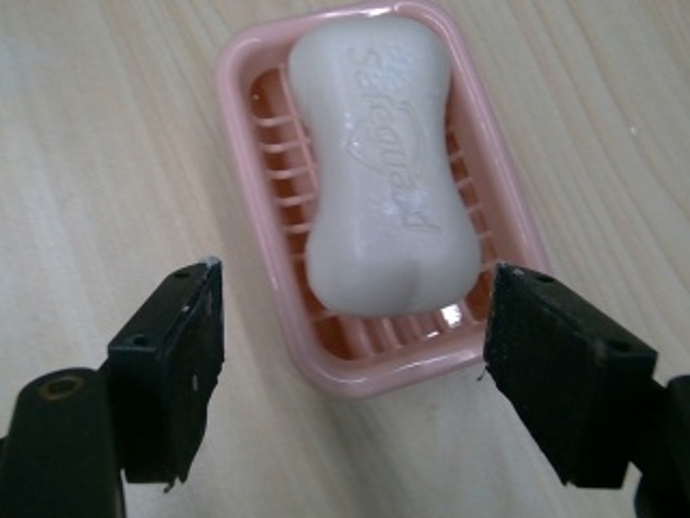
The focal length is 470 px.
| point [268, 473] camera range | 15.4 centimetres |
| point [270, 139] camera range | 14.5 centimetres |
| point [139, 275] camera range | 16.0 centimetres |
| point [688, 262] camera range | 18.9 centimetres |
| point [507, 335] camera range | 9.5 centimetres |
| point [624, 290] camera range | 18.3 centimetres |
